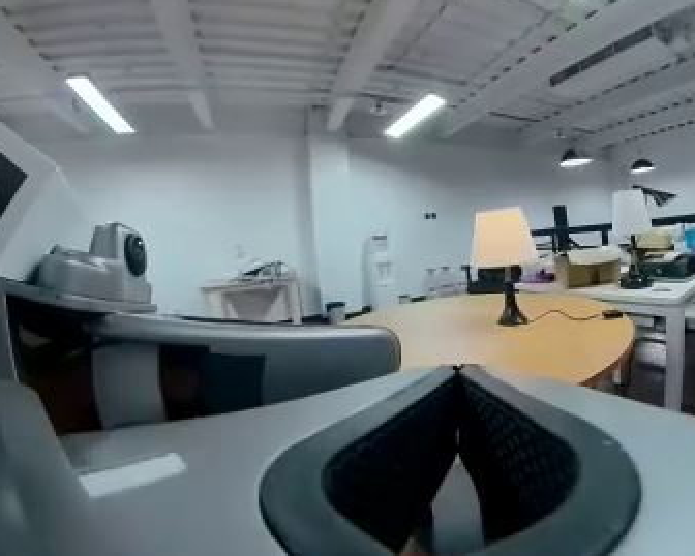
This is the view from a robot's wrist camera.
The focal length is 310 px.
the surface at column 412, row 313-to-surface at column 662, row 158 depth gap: 1.9 m.
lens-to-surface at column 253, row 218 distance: 4.2 m.
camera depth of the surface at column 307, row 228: 4.5 m.
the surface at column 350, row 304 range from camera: 4.5 m.
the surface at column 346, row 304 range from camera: 4.5 m.
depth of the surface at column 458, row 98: 3.7 m.
